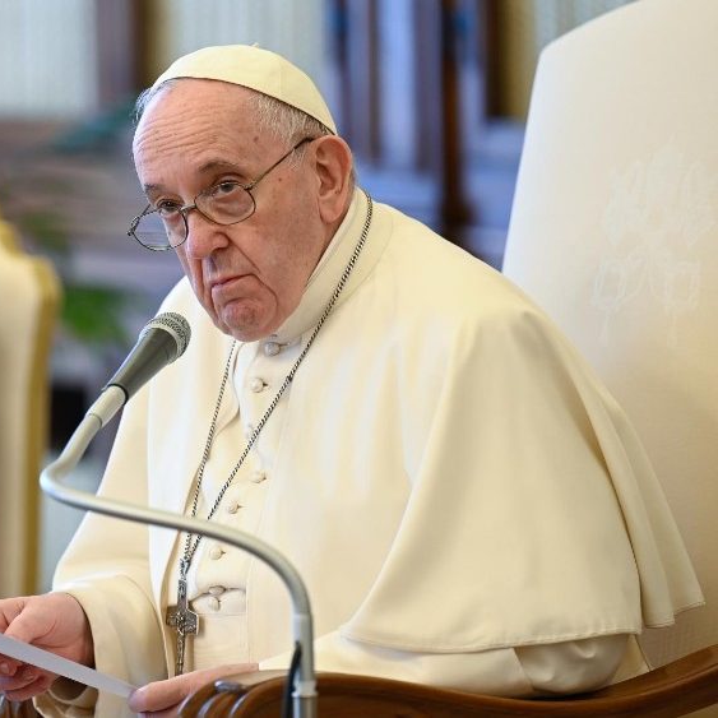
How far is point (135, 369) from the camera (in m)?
3.52
